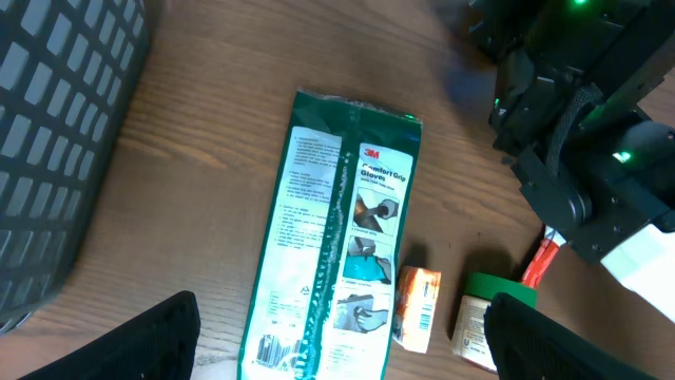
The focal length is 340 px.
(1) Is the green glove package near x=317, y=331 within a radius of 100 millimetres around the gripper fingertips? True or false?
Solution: False.
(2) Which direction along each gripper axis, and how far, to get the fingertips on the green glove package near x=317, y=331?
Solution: Left by 20 millimetres, then down by 180 millimetres, then forward by 152 millimetres.
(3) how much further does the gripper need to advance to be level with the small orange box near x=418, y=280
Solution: 182 millimetres.
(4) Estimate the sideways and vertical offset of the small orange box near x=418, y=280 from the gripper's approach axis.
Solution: Right by 74 millimetres, then down by 146 millimetres.
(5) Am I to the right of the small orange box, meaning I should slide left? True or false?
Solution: False.
